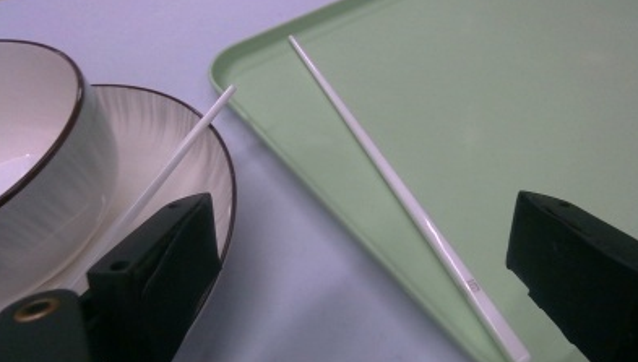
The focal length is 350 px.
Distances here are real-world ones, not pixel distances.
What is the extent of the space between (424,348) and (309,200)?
0.087m

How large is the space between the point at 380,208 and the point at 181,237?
0.116 m

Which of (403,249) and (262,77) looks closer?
(403,249)

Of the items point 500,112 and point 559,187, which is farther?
point 500,112

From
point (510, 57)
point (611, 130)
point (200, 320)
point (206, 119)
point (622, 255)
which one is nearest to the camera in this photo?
point (622, 255)

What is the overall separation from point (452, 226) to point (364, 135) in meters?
0.071

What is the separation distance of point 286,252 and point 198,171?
2.36 inches

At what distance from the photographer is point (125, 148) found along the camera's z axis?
0.650 ft

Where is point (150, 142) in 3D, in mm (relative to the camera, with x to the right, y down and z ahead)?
(-93, -21, 196)

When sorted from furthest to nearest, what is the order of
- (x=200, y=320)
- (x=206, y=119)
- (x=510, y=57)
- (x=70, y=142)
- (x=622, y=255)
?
(x=510, y=57)
(x=206, y=119)
(x=200, y=320)
(x=70, y=142)
(x=622, y=255)

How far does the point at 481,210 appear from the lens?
0.571ft

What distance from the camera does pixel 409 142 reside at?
202 mm

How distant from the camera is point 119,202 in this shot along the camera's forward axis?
181 millimetres

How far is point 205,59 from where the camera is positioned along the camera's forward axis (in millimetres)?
260

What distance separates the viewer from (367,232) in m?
0.165

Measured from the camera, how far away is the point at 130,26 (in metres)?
0.290

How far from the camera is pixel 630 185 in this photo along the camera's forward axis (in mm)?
180

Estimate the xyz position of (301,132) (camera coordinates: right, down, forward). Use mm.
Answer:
(-10, -29, 208)

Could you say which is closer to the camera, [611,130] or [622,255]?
[622,255]

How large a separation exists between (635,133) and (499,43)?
4.24 inches

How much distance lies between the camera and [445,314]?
14.1 centimetres

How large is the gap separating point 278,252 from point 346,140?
7.7 centimetres

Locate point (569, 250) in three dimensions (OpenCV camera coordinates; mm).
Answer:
(53, 15, 73)
